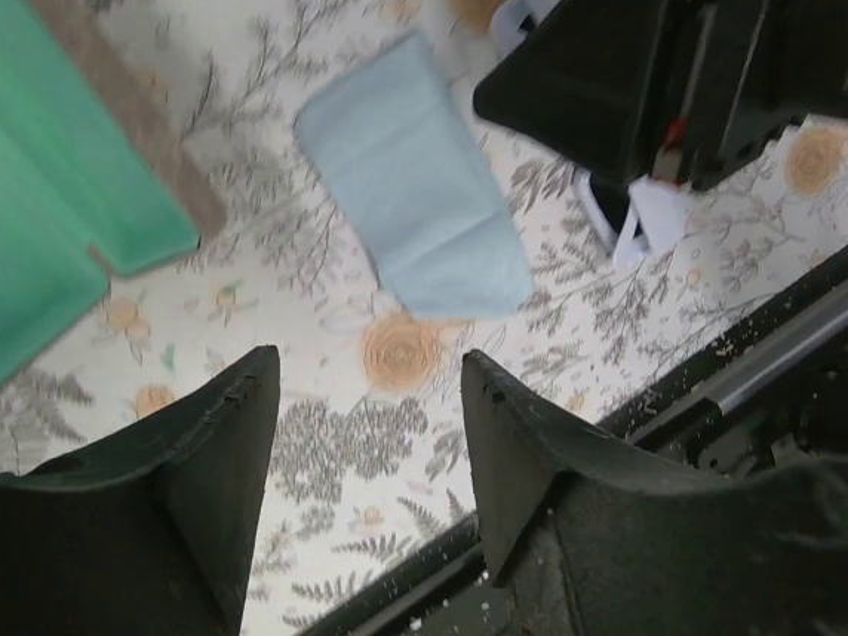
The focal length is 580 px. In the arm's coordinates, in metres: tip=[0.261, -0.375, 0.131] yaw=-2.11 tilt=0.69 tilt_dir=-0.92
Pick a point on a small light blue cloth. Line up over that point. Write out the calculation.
Small light blue cloth: pixel (392, 147)
Where the gripper would land: (294, 269)
Error right in the picture: about 0.043 m
Error up in the picture: about 0.054 m
Picture right, in the arm's axes = (cos(yaw), sin(yaw)) = (cos(-2.11), sin(-2.11)) = (-0.513, -0.858)
Picture up, in the arm's axes = (-sin(yaw), cos(yaw)) = (0.858, -0.513)
Move = error right * picture right + error up * picture up = 0.043 * (-0.513, -0.858) + 0.054 * (0.858, -0.513) = (0.024, -0.065) m
New position = tip + move = (0.261, -0.375) + (0.024, -0.065) = (0.285, -0.440) m
Distance to move = sqrt(0.024^2 + (-0.065)^2) = 0.069 m
Lined up before the move (within 0.02 m)? 0.069 >= 0.02, so no
